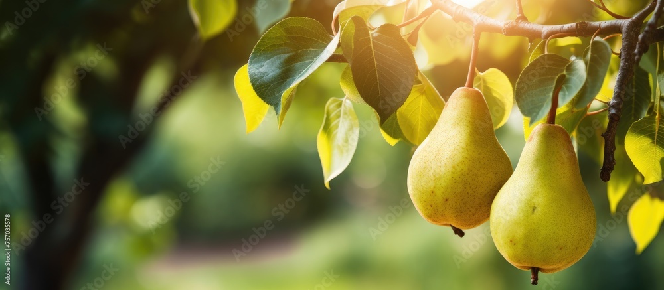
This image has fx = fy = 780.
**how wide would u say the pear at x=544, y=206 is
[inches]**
Somewhere near 2.3in.

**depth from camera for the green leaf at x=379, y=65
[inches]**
17.3in, roughly.

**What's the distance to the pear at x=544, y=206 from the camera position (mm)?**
About 455mm from the camera.

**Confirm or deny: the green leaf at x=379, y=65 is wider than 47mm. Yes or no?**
no

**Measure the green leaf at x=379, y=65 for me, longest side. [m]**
Somewhere around 0.057m.

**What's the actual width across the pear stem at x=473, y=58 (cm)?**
0.4cm

